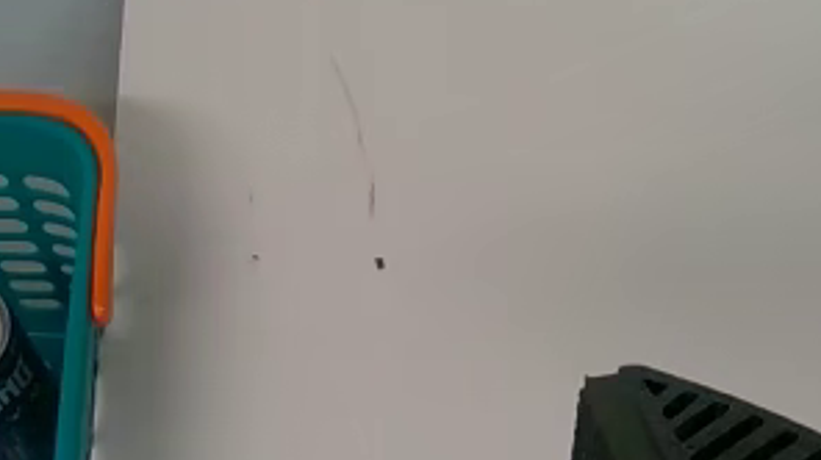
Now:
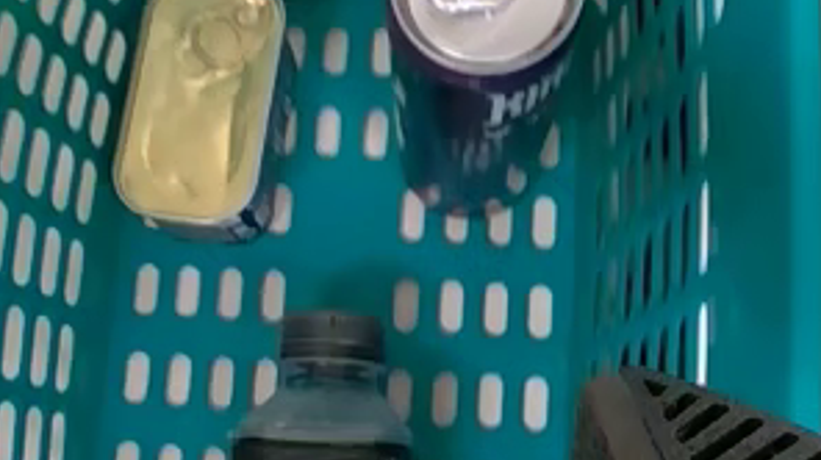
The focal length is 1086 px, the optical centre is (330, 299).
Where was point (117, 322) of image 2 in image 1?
out of view
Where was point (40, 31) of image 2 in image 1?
out of view
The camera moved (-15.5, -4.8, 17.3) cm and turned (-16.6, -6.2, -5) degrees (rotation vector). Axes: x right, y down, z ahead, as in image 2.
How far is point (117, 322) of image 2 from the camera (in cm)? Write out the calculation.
Match in image 1: out of view, so can't triangulate
Estimated depth ~ 46.0 cm
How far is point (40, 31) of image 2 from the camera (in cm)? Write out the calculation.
Match in image 1: out of view, so can't triangulate
Estimated depth ~ 40.7 cm
